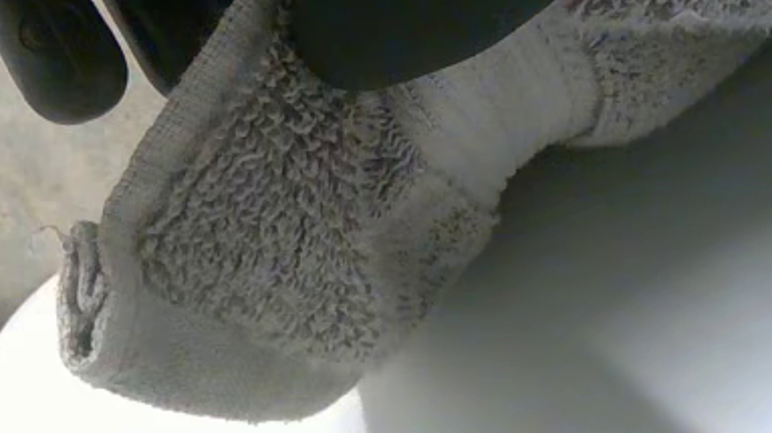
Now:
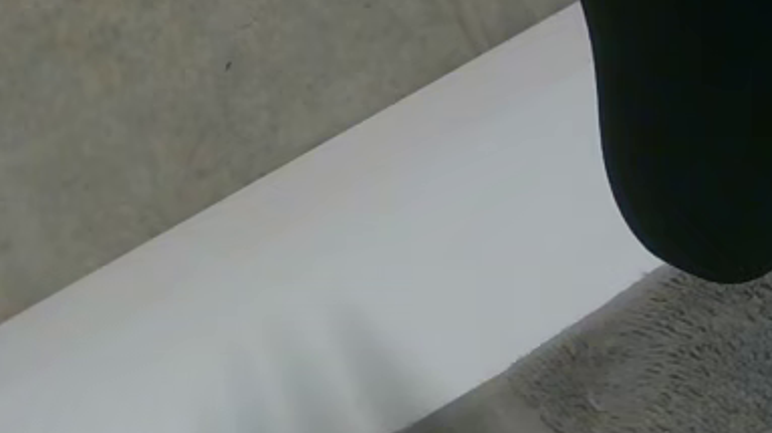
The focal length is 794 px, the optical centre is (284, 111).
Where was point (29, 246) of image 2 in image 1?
[80, 185]
